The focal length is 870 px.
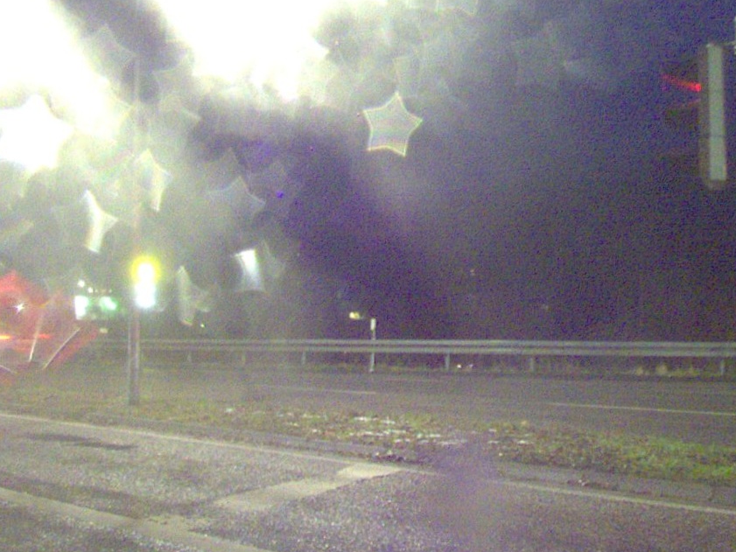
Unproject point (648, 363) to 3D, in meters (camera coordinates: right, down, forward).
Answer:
(6.89, 2.11, 21.93)

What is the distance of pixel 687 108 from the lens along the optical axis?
760 cm

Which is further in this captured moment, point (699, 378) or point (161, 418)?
point (699, 378)

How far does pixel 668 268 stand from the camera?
2303 centimetres

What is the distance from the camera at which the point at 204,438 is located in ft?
31.9

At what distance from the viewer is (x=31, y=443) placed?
30.9ft

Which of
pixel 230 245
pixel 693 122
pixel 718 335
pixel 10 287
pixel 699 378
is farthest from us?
pixel 230 245

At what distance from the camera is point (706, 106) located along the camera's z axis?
753cm

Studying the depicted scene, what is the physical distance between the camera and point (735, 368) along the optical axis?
20665mm

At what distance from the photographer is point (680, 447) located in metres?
7.85

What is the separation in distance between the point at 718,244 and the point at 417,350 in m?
50.8

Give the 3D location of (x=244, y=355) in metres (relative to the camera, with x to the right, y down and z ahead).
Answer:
(-3.96, 2.48, 27.58)

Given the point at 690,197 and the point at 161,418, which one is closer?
the point at 690,197

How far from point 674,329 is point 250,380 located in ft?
35.7

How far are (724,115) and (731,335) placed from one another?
1544 centimetres

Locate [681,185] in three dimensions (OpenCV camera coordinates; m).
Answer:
(2.62, -0.74, 7.52)

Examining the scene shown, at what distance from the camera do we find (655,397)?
1393 cm

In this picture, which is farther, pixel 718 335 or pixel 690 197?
pixel 718 335

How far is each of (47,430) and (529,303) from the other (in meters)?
18.4

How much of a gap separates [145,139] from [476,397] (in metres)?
6.56

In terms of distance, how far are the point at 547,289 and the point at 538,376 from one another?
830 cm

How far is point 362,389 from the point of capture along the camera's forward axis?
650 inches

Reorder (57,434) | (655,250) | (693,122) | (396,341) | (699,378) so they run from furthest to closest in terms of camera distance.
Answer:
(396,341)
(655,250)
(699,378)
(57,434)
(693,122)
